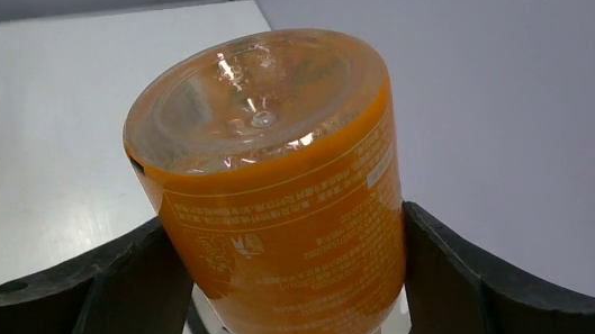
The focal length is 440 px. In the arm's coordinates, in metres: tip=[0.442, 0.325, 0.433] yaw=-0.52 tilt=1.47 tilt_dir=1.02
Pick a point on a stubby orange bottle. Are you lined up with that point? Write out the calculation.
Stubby orange bottle: at (260, 149)
Where the gripper would land if it went straight down: (299, 210)
Error right in the picture ≈ -0.025 m
Error up in the picture ≈ -0.018 m, ignoring height (the point only appears above the landing spot because of the viewpoint)
Picture right, in the arm's axes = (cos(yaw), sin(yaw)) = (cos(-0.52), sin(-0.52)) = (0.868, -0.497)
Picture up, in the arm's axes = (-sin(yaw), cos(yaw)) = (0.497, 0.868)
Move = error right · picture right + error up · picture up = -0.025 · (0.868, -0.497) + (-0.018) · (0.497, 0.868) = (-0.031, -0.003) m
Target = tip + move = (0.442, 0.325) + (-0.031, -0.003) = (0.411, 0.322) m
Length of the move = √((-0.031)² + (-0.003)²) = 0.031 m
Lined up (within 0.02 m)? 0.031 ≥ 0.02, so no
